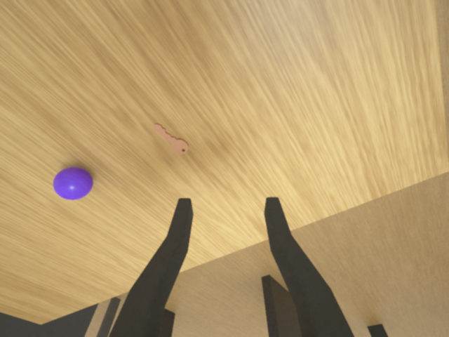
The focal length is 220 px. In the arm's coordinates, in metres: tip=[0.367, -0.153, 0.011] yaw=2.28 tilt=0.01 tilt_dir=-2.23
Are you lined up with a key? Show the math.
Key: at (172, 140)
Spot straight below the gripper: (227, 133)
Gap right in the picture ≈ -0.061 m
Gap up in the picture ≈ -0.005 m
Picture right, in the arm's axes = (cos(yaw), sin(yaw)) = (cos(2.28), sin(2.28)) = (-0.651, 0.759)
Picture up, in the arm's axes = (-sin(yaw), cos(yaw)) = (-0.759, -0.651)
Move = gap right × picture right + gap up × picture up = -0.061 × (-0.651, 0.759) + (-0.005) × (-0.759, -0.651) = (0.044, -0.043) m
Target = tip + move = (0.367, -0.153) + (0.044, -0.043) = (0.411, -0.196) m
Length of the move = √(0.044² + (-0.043)²) = 0.062 m
Lined up (within 0.02 m)? 0.062 ≥ 0.02, so no
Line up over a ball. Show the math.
Ball: at (73, 183)
Spot straight below the gripper: (227, 133)
Gap right in the picture ≈ -0.175 m
Gap up in the picture ≈ -0.042 m
Picture right, in the arm's axes = (cos(yaw), sin(yaw)) = (cos(2.28), sin(2.28)) = (-0.651, 0.759)
Picture up, in the arm's axes = (-sin(yaw), cos(yaw)) = (-0.759, -0.651)
Move = gap right × picture right + gap up × picture up = -0.175 × (-0.651, 0.759) + (-0.042) × (-0.759, -0.651) = (0.146, -0.105) m
Target = tip + move = (0.367, -0.153) + (0.146, -0.105) = (0.513, -0.258) m
Length of the move = √(0.146² + (-0.105)²) = 0.180 m
Lined up to begin with (within 0.02 m)? 0.180 ≥ 0.02, so no
